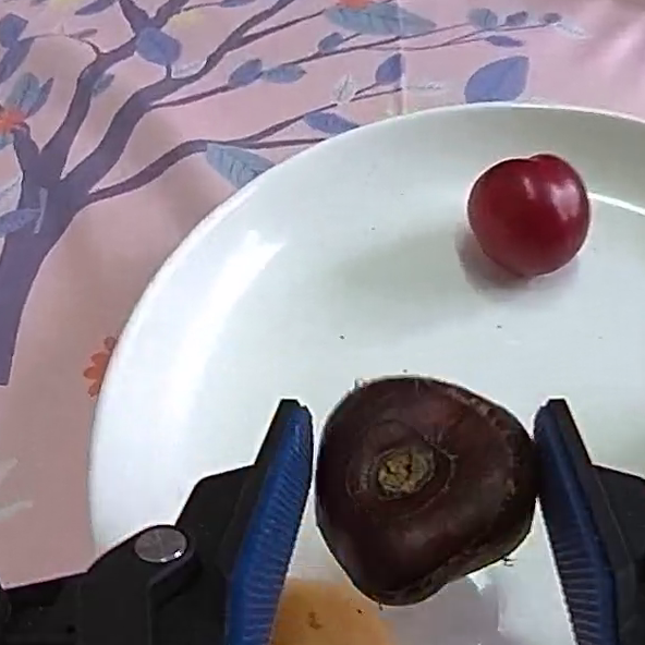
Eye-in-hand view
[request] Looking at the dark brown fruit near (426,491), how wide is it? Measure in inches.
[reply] Around 1.6 in
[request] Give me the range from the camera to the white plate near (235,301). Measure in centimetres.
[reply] Around 20.4 cm
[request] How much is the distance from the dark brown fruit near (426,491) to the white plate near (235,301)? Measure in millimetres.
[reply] Around 117 mm
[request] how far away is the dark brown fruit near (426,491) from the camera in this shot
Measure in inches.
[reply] Around 4.2 in
